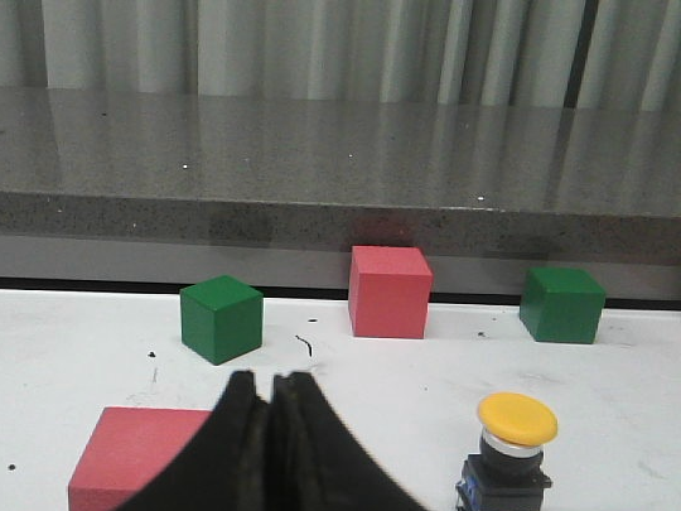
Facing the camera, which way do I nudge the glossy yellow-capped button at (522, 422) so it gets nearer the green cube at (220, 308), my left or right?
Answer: right
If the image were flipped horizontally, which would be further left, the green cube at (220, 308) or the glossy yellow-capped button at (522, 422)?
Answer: the glossy yellow-capped button
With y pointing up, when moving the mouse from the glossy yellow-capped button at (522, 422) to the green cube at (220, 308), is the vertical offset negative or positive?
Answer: positive
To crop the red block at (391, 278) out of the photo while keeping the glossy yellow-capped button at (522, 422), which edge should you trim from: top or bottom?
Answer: top
